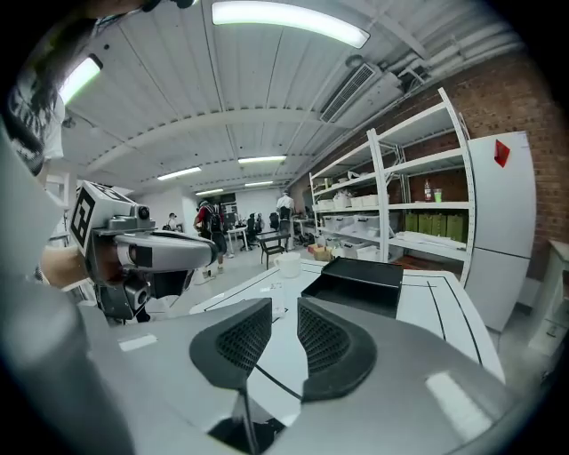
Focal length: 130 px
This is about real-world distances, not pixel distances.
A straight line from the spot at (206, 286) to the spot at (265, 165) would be 13 ft long.
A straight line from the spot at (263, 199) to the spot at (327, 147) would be 11 ft long.
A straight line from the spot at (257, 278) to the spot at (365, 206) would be 6 ft long.
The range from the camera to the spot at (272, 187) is 19 ft.
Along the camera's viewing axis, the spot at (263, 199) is 18 ft out.
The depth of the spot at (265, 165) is 15 ft.
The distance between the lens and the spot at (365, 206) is 6 ft.
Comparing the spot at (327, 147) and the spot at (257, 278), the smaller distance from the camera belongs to the spot at (257, 278).
